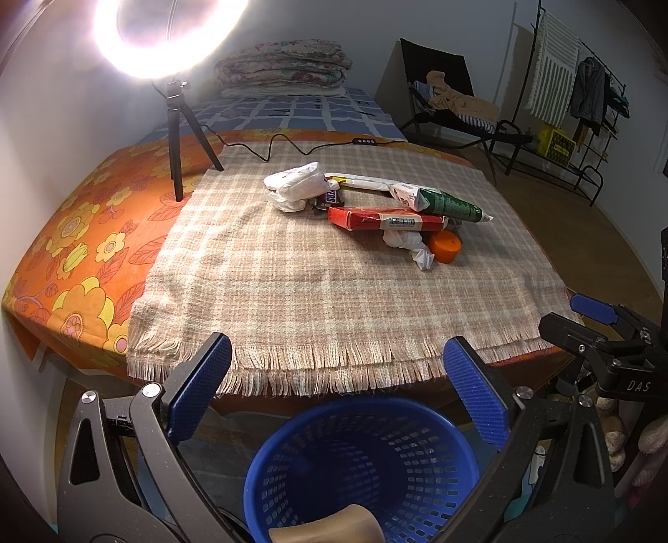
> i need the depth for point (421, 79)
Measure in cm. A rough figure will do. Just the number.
129
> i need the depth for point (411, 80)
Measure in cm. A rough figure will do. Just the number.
128
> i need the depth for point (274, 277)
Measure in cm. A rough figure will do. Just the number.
28
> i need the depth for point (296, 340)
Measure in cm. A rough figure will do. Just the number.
24
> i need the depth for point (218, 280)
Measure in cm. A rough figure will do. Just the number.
27
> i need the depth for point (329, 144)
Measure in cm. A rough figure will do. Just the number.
56
